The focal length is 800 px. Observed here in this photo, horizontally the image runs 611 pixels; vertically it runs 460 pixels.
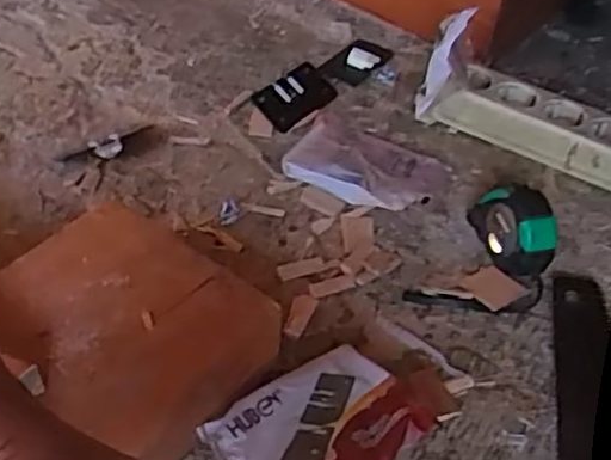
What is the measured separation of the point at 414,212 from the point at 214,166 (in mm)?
175

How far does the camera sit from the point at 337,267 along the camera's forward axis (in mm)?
602

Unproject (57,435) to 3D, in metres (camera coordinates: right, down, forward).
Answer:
(-0.079, 0.066, 0.254)

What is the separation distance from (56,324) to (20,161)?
0.829 feet

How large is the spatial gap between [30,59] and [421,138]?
0.386m

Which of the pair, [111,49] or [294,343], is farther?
[111,49]

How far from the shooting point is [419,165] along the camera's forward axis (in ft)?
2.306

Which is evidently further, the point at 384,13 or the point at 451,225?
the point at 384,13

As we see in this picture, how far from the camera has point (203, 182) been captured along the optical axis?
67.0 cm

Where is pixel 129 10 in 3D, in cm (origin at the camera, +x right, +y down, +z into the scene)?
(-18.6, -23.1, 84.9)

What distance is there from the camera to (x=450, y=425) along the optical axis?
1.684 feet

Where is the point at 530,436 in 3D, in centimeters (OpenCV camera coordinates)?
(14.5, 13.3, 51.0)

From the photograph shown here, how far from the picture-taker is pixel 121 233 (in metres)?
0.531

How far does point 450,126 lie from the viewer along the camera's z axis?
738 mm

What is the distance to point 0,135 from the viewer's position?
0.699m

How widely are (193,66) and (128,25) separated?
0.095m

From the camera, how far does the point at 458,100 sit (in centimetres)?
71.2

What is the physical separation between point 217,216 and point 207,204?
0.017m

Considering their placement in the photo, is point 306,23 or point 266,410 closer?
point 266,410

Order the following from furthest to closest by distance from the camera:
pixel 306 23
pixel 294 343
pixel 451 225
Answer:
pixel 306 23
pixel 451 225
pixel 294 343

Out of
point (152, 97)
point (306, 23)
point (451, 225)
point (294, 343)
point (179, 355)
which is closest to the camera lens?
point (179, 355)

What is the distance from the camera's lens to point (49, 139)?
708mm

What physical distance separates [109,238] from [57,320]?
7.2 cm
